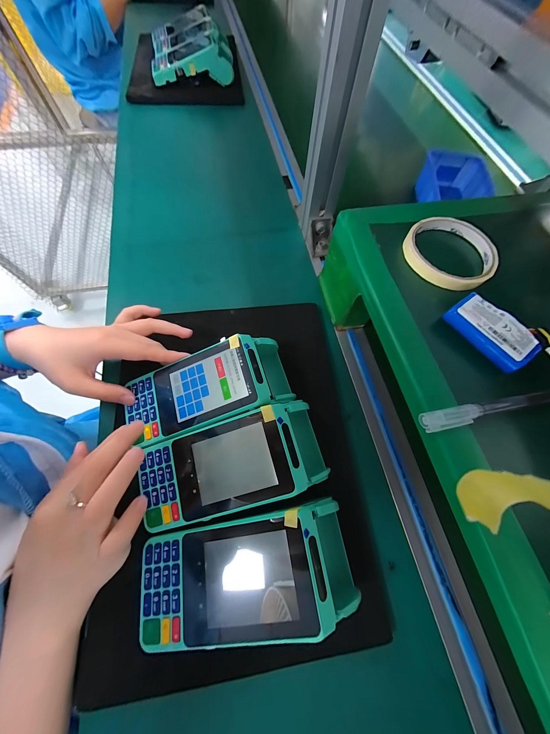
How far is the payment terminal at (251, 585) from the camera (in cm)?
19.8
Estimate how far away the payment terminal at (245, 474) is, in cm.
22.5
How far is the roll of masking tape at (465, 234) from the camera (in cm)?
24.3
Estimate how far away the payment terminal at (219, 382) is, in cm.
25.4
